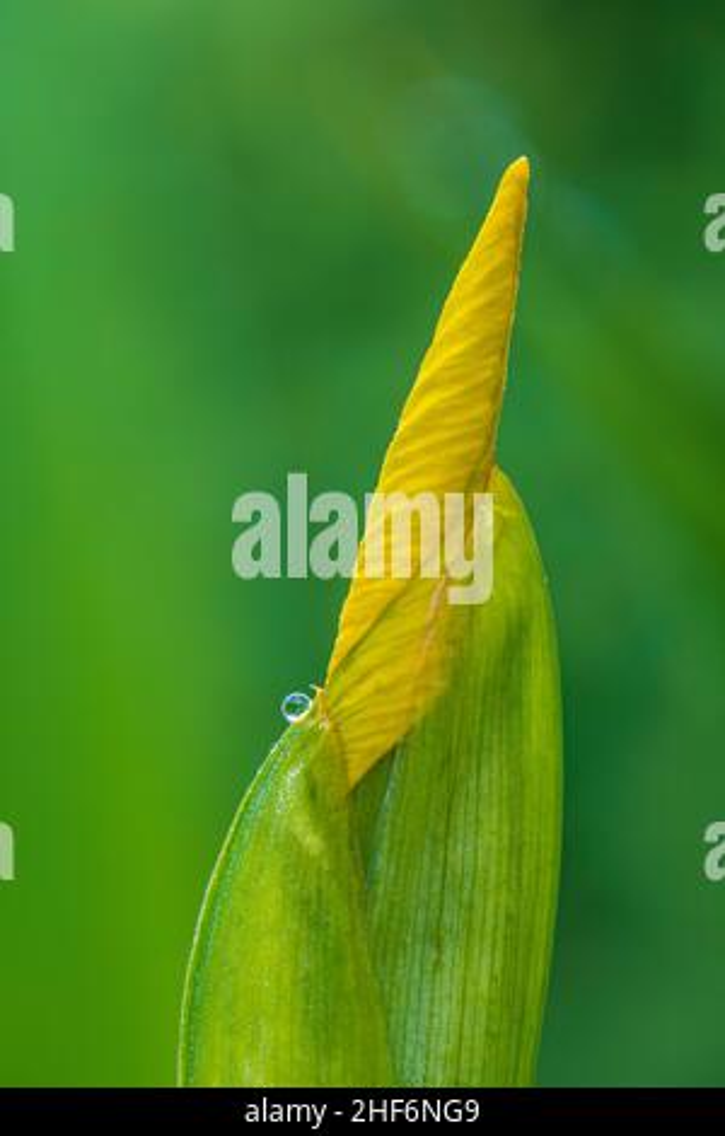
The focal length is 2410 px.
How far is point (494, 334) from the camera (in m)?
0.134
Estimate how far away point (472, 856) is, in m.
0.139
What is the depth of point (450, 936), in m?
0.138
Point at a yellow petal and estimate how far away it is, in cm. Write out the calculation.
Location: (412, 467)
Opposite edges: (354, 781), (523, 158)
Span in pixels = √((523 − 354)² + (781 − 158)²) = 646 px
Actual span ≈ 3.6 cm
Depth = focal length × actual span / span in pixels = 2410 × 3.6 / 646 = 13.4 cm
